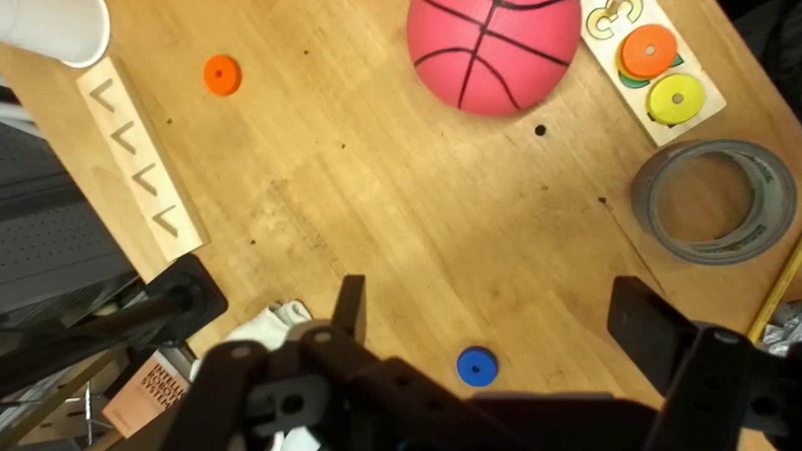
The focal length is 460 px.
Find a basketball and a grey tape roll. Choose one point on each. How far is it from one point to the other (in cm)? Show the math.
Basketball: at (491, 46), depth ≈ 30.6 cm
Grey tape roll: at (761, 230), depth ≈ 33.0 cm
Offset in the image plane ≈ 23.3 cm
Depth offset = 33.0 - 30.6 = 2.4 cm
Total distance = sqrt(offset in the image plane^2 + depth offset^2) = sqrt(23.3^2 + 2.4^2) = 23.4 cm
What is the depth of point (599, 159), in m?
0.380
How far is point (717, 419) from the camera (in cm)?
8.1
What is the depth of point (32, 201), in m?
1.081
